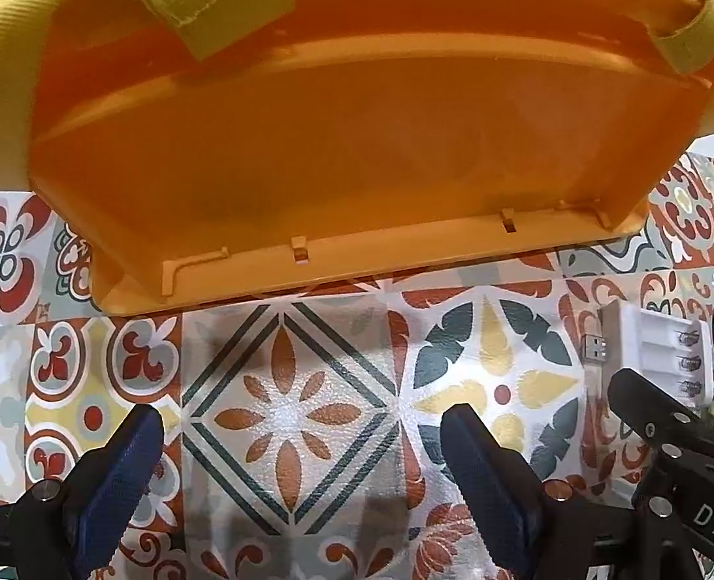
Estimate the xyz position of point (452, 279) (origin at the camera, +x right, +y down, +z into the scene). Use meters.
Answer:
(0.044, -0.005, 0.180)

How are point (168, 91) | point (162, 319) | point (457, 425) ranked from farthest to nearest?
point (162, 319)
point (457, 425)
point (168, 91)

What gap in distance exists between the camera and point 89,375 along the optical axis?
156mm

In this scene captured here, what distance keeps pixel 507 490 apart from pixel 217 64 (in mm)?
108

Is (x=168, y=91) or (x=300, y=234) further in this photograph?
(x=300, y=234)

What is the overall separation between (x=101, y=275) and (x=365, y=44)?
0.143m

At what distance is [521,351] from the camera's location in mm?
168

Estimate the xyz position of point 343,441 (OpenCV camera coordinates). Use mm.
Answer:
(-4, 60, 152)

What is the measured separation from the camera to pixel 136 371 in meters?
0.158

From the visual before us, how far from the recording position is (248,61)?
0.068 metres

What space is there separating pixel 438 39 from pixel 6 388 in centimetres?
24.1

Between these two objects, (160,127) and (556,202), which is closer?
(160,127)

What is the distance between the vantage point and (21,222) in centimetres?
18.8

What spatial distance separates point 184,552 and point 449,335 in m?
0.147

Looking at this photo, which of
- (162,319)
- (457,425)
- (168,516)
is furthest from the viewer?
(162,319)

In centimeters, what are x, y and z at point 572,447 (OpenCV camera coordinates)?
(9.9, 6.8, 15.2)

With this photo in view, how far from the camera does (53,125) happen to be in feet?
0.205

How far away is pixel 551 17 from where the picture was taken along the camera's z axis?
0.069m

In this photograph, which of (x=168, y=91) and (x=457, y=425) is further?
(x=457, y=425)

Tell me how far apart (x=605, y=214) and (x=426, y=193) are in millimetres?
104

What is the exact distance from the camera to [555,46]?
0.076 metres

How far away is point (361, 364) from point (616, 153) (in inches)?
5.52

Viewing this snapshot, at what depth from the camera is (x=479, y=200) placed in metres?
0.160
